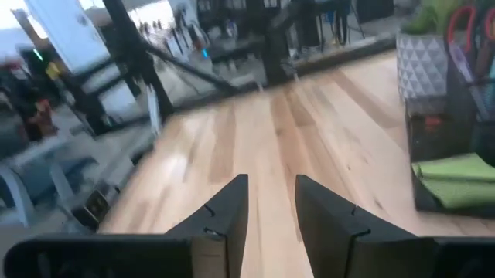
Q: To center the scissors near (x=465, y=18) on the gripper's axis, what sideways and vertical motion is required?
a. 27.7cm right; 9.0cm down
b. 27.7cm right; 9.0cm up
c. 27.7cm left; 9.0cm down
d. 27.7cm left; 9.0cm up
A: b
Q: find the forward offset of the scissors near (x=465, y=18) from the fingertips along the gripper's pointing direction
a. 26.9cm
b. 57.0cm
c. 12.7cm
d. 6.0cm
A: a
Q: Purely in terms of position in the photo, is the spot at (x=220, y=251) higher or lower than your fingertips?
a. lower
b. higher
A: a
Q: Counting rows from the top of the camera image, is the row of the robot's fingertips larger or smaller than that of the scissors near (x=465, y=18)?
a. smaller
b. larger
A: b
